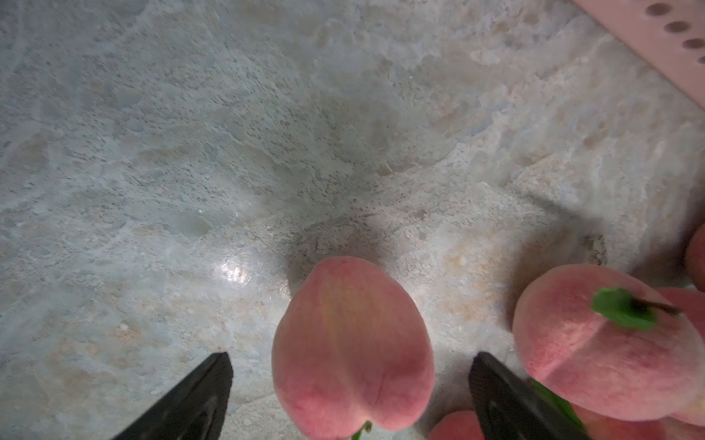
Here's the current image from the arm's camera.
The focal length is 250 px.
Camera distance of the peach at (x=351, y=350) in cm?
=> 9.2
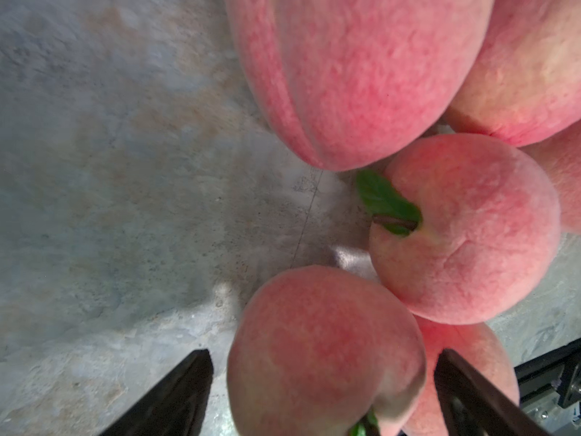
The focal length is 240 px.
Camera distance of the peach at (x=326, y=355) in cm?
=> 7.6
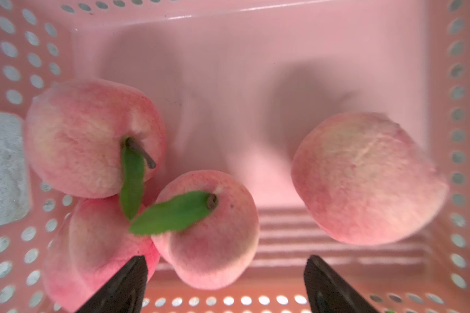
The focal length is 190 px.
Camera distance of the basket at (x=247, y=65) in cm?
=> 16.9
